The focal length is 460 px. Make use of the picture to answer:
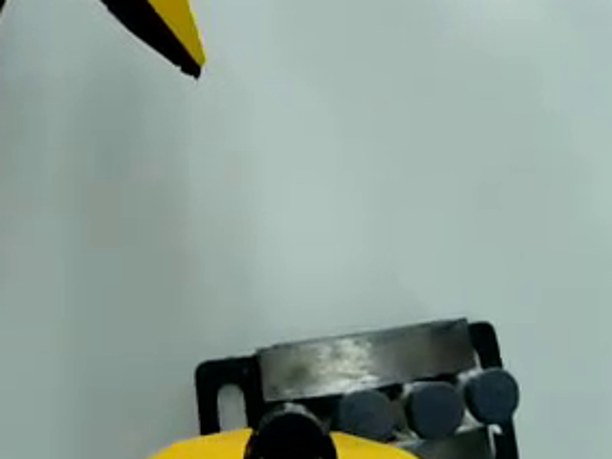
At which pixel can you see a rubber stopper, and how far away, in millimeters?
[287, 442], 116 millimeters

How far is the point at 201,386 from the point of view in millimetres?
185

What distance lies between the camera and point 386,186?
234 mm

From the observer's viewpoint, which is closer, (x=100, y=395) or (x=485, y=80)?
(x=100, y=395)

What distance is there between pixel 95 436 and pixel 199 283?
88 millimetres

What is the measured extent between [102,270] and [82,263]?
0.012m

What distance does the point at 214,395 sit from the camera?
18.4 cm

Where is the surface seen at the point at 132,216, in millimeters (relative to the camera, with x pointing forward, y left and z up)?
(220, 88, 6)

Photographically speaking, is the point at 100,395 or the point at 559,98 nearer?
the point at 100,395

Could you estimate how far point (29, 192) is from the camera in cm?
22.3

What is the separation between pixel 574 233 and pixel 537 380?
0.286 feet

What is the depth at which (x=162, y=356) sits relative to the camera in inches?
7.64

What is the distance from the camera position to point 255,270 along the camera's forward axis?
21.3 cm

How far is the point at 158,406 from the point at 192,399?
0.016m

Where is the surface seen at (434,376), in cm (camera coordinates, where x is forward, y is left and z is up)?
(15.3, -4.6, -5.2)

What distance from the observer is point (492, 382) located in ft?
0.440

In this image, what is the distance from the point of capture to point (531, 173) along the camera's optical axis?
243 mm

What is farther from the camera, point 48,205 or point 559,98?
point 559,98
